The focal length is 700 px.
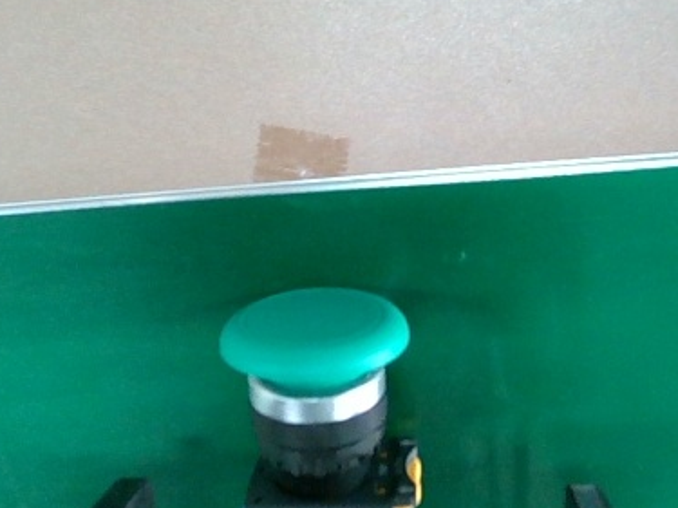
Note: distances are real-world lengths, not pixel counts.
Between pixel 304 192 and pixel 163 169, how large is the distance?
0.09m

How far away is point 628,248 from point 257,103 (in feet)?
0.42

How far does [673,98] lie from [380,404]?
0.14 m

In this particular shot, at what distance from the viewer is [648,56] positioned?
212mm

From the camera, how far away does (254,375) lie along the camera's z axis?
5.75 inches

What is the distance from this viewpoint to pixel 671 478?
0.16m

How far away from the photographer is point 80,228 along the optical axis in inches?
6.52

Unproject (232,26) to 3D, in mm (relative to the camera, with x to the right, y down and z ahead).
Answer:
(-33, -72, 224)

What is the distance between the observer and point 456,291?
6.31 inches

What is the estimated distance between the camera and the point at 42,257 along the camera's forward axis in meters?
0.17

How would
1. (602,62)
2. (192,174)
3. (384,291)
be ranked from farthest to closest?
1. (192,174)
2. (602,62)
3. (384,291)

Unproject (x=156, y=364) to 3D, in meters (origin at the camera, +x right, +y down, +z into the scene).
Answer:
(-0.043, 0.026, 0.170)

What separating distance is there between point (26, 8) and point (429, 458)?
186 millimetres

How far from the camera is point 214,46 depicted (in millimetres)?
226

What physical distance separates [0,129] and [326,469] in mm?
166

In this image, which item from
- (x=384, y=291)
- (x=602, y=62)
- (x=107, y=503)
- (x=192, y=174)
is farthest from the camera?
(x=192, y=174)

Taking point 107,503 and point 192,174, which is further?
point 192,174

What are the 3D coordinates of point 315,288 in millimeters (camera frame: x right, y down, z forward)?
(-5, 8, 163)

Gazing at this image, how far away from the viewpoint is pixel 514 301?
15.9cm

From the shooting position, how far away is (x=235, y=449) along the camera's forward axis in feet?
0.57

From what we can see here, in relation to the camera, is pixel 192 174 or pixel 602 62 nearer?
pixel 602 62

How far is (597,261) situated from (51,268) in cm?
12.6
